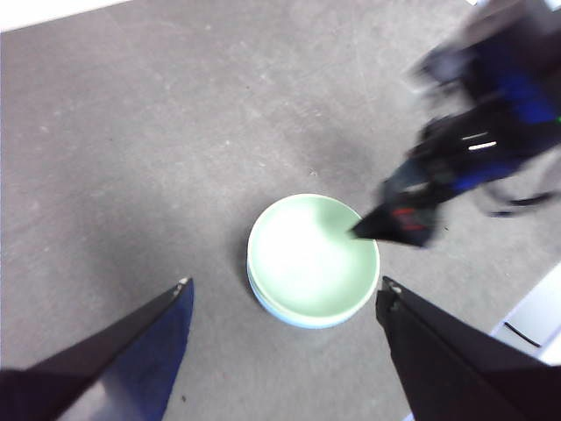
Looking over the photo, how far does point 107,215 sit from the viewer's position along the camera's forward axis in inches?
19.20

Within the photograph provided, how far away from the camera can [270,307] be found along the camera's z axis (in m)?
0.406

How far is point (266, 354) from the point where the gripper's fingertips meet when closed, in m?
0.330

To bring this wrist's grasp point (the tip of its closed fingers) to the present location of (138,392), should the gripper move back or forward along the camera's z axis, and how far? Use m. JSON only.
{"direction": "back", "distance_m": 0.031}

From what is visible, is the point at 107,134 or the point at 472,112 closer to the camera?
the point at 472,112

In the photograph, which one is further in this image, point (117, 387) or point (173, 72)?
point (173, 72)

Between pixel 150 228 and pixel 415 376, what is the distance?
1.418 feet

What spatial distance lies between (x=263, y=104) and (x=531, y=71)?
0.432 metres

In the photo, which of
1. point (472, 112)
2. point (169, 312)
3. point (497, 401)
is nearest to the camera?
point (497, 401)

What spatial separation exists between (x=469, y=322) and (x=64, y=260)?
48.0 centimetres

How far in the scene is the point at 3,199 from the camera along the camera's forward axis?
0.478 m

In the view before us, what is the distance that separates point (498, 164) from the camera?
1.005 feet

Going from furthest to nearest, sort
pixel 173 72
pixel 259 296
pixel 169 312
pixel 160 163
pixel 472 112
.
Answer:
pixel 173 72, pixel 160 163, pixel 259 296, pixel 472 112, pixel 169 312

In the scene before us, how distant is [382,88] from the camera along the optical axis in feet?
2.312

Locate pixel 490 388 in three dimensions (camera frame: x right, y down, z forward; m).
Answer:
(0.037, 0.033, 0.073)

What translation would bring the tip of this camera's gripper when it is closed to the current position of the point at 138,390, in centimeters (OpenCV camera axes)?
(-3.5, 1.1, -3.2)

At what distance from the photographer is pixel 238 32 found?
0.723 metres

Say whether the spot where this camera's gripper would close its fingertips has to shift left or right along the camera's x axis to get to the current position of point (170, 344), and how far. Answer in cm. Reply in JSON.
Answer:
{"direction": "left", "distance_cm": 3.3}

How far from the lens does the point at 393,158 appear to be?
61.7 cm

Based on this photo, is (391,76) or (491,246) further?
(391,76)

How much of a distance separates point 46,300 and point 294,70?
50.8cm

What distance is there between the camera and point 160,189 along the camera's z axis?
520 mm

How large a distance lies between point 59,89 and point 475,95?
562 mm

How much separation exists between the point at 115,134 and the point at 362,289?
0.395m

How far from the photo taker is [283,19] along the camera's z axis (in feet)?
2.511

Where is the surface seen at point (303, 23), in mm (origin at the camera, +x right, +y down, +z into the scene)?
(32, -362, 770)

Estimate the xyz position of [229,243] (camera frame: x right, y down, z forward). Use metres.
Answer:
(-0.072, 0.040, 0.493)
